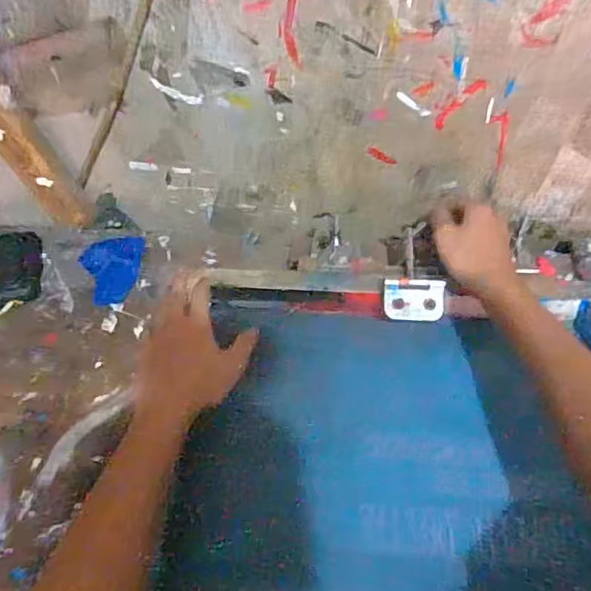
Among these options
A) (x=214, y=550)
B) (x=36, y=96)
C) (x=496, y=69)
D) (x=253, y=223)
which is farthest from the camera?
(x=253, y=223)

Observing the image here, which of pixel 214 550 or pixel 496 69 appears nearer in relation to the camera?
pixel 214 550

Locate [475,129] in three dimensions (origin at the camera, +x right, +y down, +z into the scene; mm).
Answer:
(193, -178, 596)

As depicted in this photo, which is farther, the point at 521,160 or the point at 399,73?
the point at 521,160

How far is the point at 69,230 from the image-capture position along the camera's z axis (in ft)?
2.34

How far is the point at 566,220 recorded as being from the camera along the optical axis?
26.35 inches

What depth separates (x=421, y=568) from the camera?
44.5cm

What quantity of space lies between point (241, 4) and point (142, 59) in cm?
12.6

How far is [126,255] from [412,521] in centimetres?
42.8

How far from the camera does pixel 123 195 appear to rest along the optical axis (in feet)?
2.35

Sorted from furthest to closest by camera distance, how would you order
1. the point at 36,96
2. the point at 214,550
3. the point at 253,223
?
the point at 253,223, the point at 36,96, the point at 214,550

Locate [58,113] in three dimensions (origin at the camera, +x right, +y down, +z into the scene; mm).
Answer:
(-266, -204, 623)

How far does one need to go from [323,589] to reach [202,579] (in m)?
0.10

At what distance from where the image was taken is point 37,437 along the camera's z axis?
1.750 feet

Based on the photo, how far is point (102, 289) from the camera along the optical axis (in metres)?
0.65

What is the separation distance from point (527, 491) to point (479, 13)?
1.385ft

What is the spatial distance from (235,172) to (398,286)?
259 mm

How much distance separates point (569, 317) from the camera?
572mm

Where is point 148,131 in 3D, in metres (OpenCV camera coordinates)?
(-0.174, -0.194, 0.655)

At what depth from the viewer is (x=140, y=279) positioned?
0.65 metres

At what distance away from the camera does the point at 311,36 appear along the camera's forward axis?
0.54 meters

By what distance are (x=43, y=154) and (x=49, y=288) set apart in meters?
0.16

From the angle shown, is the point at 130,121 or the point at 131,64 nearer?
the point at 131,64
